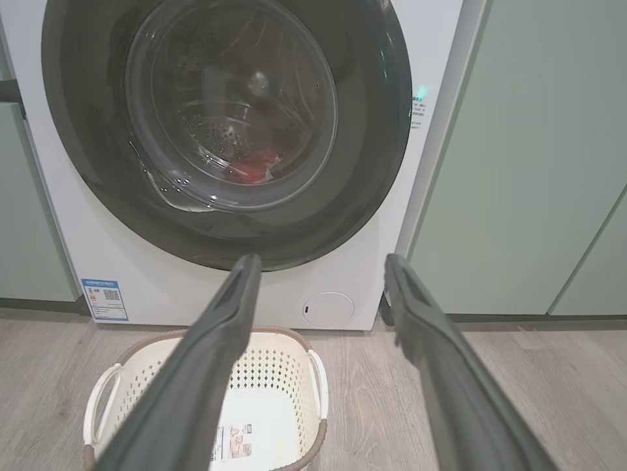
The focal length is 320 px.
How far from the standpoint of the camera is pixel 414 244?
2.064 feet

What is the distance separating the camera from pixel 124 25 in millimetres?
405

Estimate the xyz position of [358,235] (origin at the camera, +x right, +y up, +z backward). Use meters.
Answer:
(0.085, 0.000, -0.602)

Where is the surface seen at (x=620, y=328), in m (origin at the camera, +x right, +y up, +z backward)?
(0.913, -0.278, -0.884)

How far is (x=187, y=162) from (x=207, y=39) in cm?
19.5

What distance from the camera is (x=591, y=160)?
552mm

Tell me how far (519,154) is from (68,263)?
84.8 centimetres

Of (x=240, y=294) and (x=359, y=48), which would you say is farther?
(x=359, y=48)

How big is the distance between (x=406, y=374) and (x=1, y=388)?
0.785m

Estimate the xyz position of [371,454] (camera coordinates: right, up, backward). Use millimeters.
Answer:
(99, -376, -550)

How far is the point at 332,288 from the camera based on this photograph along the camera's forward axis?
2.215 feet

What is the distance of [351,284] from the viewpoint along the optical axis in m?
0.671

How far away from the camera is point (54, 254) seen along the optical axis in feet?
1.990

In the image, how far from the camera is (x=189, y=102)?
49.8 cm

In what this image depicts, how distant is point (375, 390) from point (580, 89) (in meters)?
0.657

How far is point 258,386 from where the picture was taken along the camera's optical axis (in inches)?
24.32

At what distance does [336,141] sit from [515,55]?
0.298 m

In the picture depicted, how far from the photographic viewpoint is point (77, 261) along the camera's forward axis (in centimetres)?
61.4

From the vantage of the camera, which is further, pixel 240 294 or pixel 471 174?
pixel 471 174

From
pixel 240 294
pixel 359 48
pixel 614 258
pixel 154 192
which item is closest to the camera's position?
pixel 240 294

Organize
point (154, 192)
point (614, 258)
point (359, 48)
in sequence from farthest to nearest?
point (614, 258), point (154, 192), point (359, 48)

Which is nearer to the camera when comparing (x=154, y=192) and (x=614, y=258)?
(x=154, y=192)

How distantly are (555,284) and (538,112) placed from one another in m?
0.444
